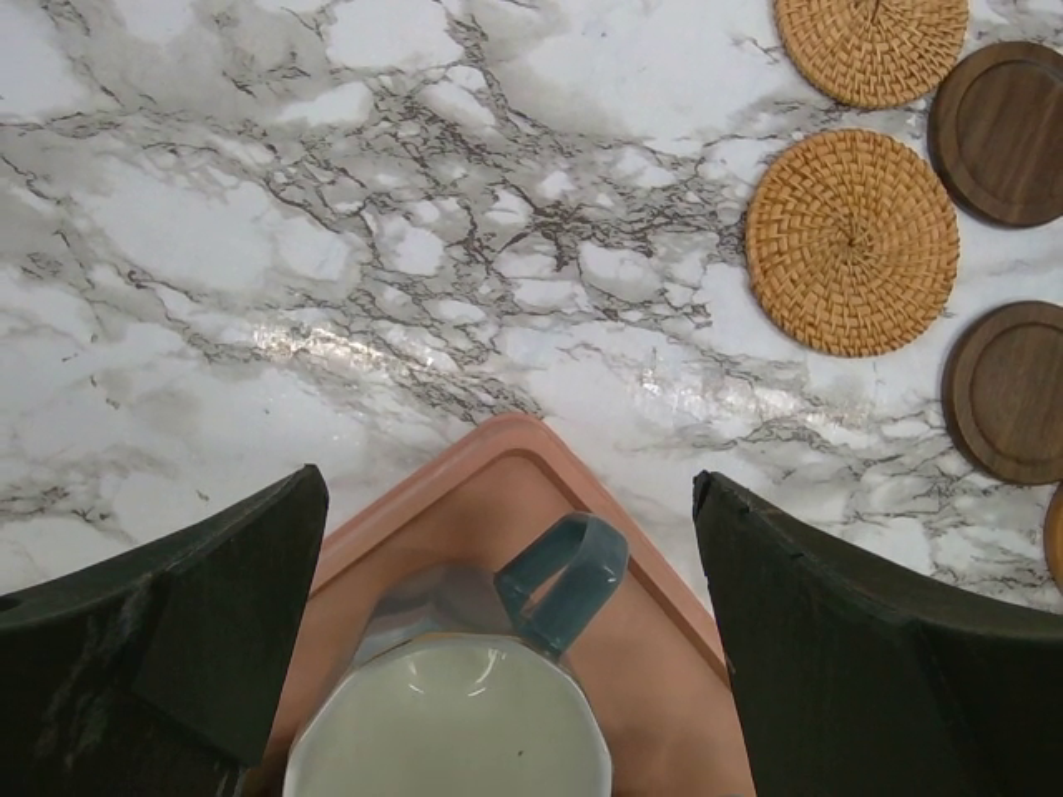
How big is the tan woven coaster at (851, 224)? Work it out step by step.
Actual span ≈ 10.7 cm
Edges: (852, 130), (852, 356)
Span in the image = 356 − 130 = 226 px
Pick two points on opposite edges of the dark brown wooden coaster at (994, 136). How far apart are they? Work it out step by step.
Actual span ≈ 8.6 cm
Edges: (995, 45), (995, 221)
Span in the image = 221 − 45 = 176 px
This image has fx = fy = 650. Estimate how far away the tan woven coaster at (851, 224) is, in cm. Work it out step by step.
Distance = focal length × actual span ÷ span in the image = 650 × 10.7 ÷ 226 = 30.8 cm
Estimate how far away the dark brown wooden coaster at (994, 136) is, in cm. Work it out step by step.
Distance = focal length × actual span ÷ span in the image = 650 × 8.6 ÷ 176 = 31.8 cm
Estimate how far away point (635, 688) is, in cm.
28.2
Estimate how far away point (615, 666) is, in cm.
28.1
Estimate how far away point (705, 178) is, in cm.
30.1
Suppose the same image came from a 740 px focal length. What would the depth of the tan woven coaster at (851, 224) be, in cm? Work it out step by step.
Distance = focal length × actual span ÷ span in the image = 740 × 10.7 ÷ 226 = 35.0 cm
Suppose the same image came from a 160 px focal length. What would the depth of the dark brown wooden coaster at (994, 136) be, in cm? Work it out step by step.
Distance = focal length × actual span ÷ span in the image = 160 × 8.6 ÷ 176 = 7.8 cm
